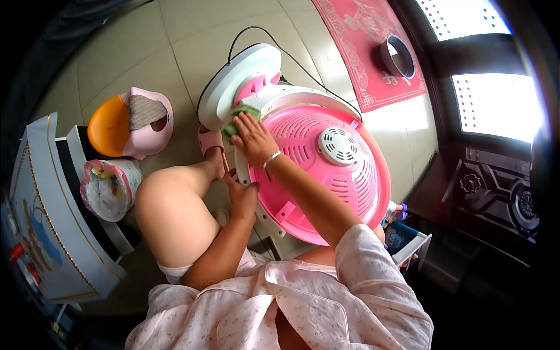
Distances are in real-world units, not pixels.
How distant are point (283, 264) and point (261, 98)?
44.6 centimetres

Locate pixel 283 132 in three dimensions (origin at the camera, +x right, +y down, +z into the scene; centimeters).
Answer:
(3.4, -11.4, 50.8)

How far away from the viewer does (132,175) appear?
54.2 cm

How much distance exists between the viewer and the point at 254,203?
382 millimetres

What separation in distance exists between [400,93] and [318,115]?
977mm

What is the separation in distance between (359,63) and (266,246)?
3.785 ft

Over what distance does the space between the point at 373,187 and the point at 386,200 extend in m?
0.104

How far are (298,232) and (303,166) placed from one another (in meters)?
0.176

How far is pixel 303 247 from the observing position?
94.0 cm

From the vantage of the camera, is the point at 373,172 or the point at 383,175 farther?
the point at 383,175

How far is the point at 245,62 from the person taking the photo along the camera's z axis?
0.428 meters

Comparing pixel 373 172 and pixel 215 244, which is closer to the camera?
pixel 215 244

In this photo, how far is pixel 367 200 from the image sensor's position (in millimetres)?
471

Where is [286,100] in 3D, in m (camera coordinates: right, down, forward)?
(0.049, -0.236, 0.558)

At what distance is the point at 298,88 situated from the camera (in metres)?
0.563

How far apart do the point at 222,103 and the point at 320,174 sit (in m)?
0.337

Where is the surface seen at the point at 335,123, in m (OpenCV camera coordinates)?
(0.197, -0.151, 0.517)

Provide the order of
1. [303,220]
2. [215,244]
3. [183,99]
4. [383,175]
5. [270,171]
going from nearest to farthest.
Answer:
[215,244]
[270,171]
[303,220]
[383,175]
[183,99]

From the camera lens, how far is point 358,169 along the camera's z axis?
17.79 inches

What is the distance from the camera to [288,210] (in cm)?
43.0

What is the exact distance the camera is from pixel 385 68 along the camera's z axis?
0.872 meters

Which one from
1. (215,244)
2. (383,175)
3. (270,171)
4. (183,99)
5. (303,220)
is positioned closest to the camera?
(215,244)

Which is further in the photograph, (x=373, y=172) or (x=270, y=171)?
(x=373, y=172)
